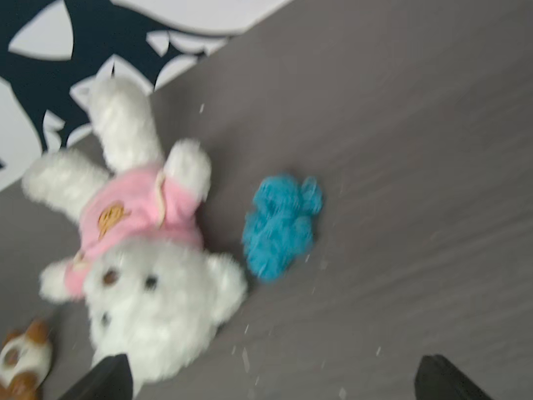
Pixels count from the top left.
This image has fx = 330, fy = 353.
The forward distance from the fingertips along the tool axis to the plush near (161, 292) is 15.1 centimeters.
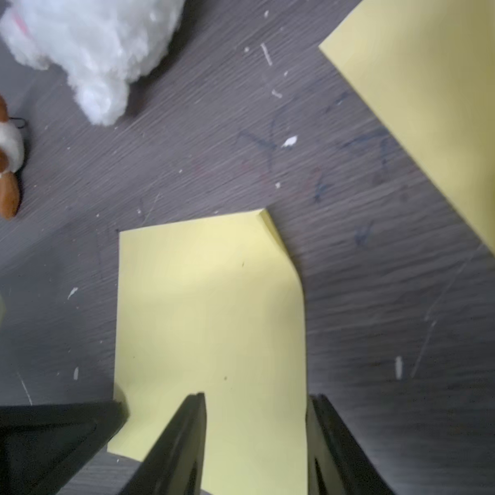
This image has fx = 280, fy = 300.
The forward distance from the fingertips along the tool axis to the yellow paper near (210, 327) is 6.4 centimeters.
